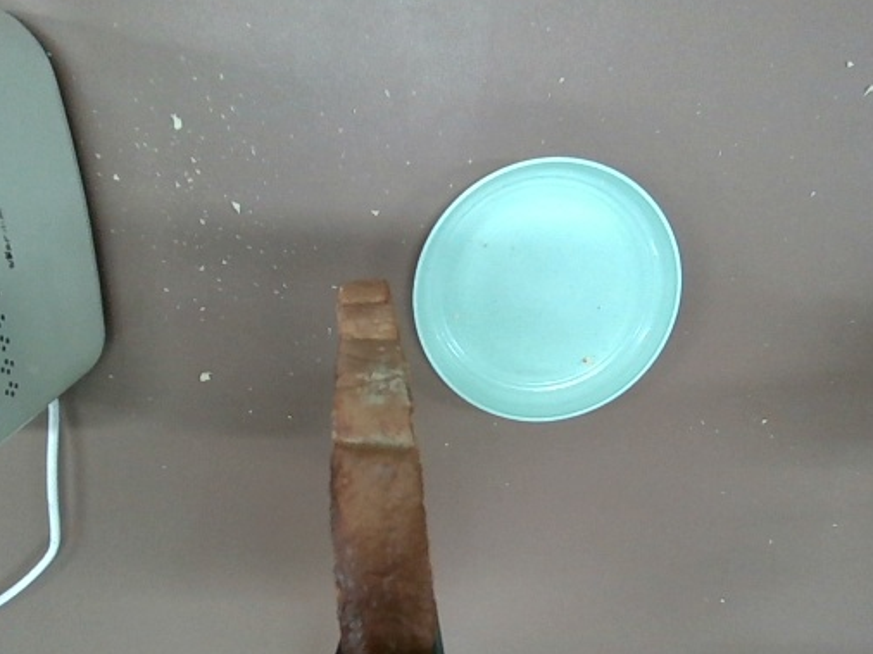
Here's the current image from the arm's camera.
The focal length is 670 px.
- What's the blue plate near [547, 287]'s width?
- Roughly 0.197 meters
